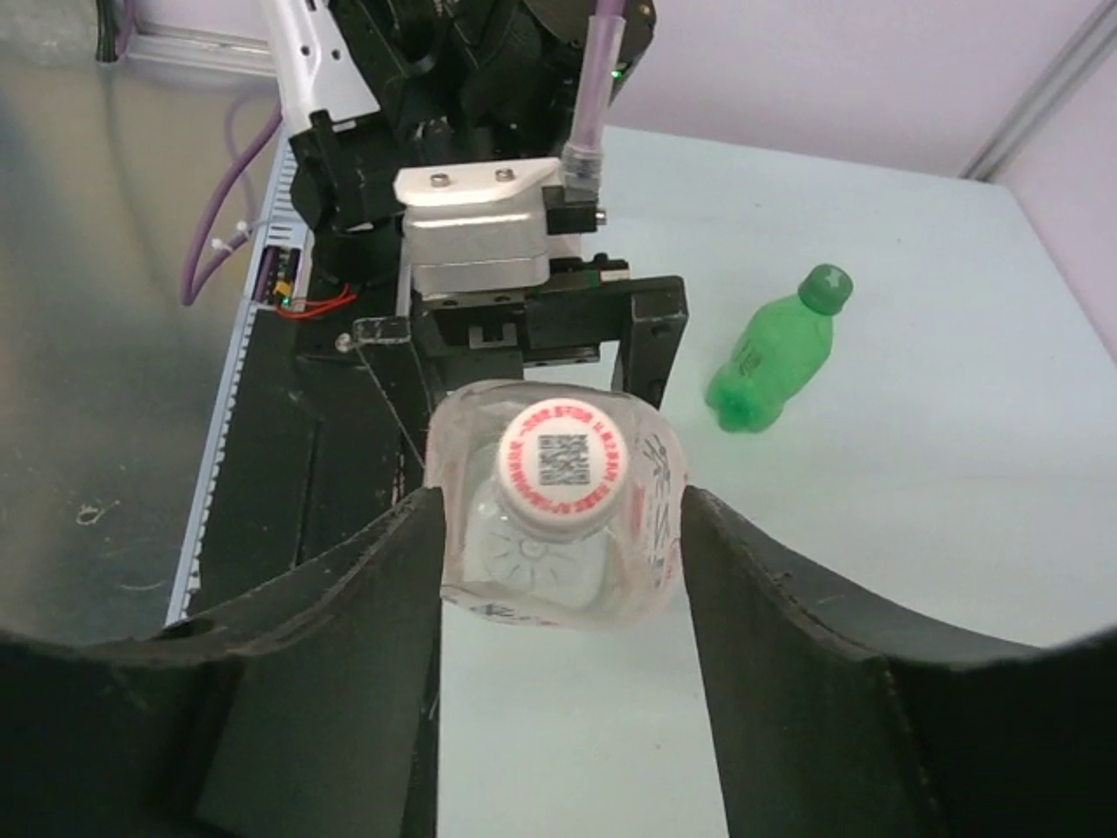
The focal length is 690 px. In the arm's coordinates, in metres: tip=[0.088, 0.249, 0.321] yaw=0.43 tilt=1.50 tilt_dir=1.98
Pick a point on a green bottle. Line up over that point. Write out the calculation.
Green bottle: at (786, 344)
Going straight down, the gripper lands at: (559, 501)
Offset right in the image: about 0.198 m
Offset up in the image: about 0.242 m
Image right, in the arm's axes = (cos(yaw), sin(yaw)) = (cos(0.43), sin(0.43)) = (0.909, 0.417)
Image up, in the arm's axes = (-sin(yaw), cos(yaw)) = (-0.417, 0.909)
Move = offset right * image right + offset up * image up = 0.198 * (0.909, 0.417) + 0.242 * (-0.417, 0.909) = (0.079, 0.303) m
Goal = tip + move = (0.088, 0.249) + (0.079, 0.303) = (0.167, 0.552) m
Distance to move = sqrt(0.079^2 + 0.303^2) = 0.313 m
Lined up before moving (within 0.02 m)? 0.313 >= 0.02, so no
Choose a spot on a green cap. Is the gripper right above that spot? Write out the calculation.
Green cap: at (824, 292)
Going straight down, the gripper lands at: (559, 501)
Offset right in the image: about 0.205 m
Offset up in the image: about 0.249 m
Image right, in the arm's axes = (cos(yaw), sin(yaw)) = (cos(0.43), sin(0.43)) = (0.909, 0.417)
Image up, in the arm's axes = (-sin(yaw), cos(yaw)) = (-0.417, 0.909)
Move = offset right * image right + offset up * image up = 0.205 * (0.909, 0.417) + 0.249 * (-0.417, 0.909) = (0.083, 0.312) m
Goal = tip + move = (0.088, 0.249) + (0.083, 0.312) = (0.171, 0.561) m
Distance to move = sqrt(0.083^2 + 0.312^2) = 0.323 m
Lined up (within 0.02 m)? 0.323 >= 0.02, so no
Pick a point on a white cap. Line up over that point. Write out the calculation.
White cap: at (564, 453)
Going straight down, the gripper lands at: (559, 501)
Offset right in the image: about 0.000 m
Offset up in the image: about 0.010 m
Image right, in the arm's axes = (cos(yaw), sin(yaw)) = (cos(0.43), sin(0.43)) = (0.909, 0.417)
Image up, in the arm's axes = (-sin(yaw), cos(yaw)) = (-0.417, 0.909)
Move = offset right * image right + offset up * image up = 0.000 * (0.909, 0.417) + 0.010 * (-0.417, 0.909) = (-0.004, 0.009) m
Goal = tip + move = (0.088, 0.249) + (-0.004, 0.009) = (0.084, 0.258) m
Distance to move = sqrt((-0.004)^2 + 0.009^2) = 0.010 m
Lined up before moving (within 0.02 m)? 0.010 < 0.02, so yes
